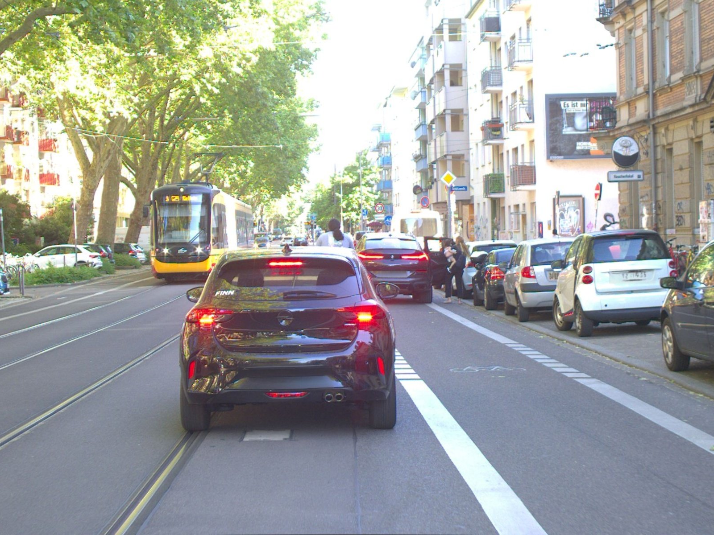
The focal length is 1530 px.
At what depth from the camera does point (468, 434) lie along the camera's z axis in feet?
39.0

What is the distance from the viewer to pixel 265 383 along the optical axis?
36.9 feet

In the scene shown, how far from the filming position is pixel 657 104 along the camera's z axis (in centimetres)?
4514

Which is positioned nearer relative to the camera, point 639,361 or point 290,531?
point 290,531

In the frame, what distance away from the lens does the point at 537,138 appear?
233ft

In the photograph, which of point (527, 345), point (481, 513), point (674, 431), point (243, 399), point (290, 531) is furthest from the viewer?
point (527, 345)

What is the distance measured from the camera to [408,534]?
7989 millimetres

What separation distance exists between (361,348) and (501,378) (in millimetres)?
5458

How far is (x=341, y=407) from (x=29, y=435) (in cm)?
268

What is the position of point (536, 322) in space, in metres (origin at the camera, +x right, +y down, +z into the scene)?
(3.21, 0.97, 27.45)

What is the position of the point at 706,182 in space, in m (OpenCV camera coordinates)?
(9.19, -2.23, 40.39)

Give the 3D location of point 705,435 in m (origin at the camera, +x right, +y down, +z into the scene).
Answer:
(2.72, 1.30, 11.96)

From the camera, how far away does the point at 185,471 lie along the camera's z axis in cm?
997

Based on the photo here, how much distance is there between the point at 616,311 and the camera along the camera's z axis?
22406 millimetres

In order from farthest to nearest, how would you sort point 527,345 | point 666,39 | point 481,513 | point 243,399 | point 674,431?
point 666,39 > point 527,345 > point 674,431 > point 243,399 > point 481,513

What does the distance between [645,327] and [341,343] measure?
44.3 feet

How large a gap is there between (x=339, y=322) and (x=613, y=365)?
7589 mm

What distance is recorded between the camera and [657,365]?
17.4 m

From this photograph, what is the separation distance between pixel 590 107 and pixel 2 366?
48.6 meters

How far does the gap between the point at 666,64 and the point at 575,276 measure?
21484 millimetres

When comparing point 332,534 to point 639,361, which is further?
point 639,361

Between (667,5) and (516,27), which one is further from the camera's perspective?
(516,27)

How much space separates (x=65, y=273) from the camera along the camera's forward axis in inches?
2389
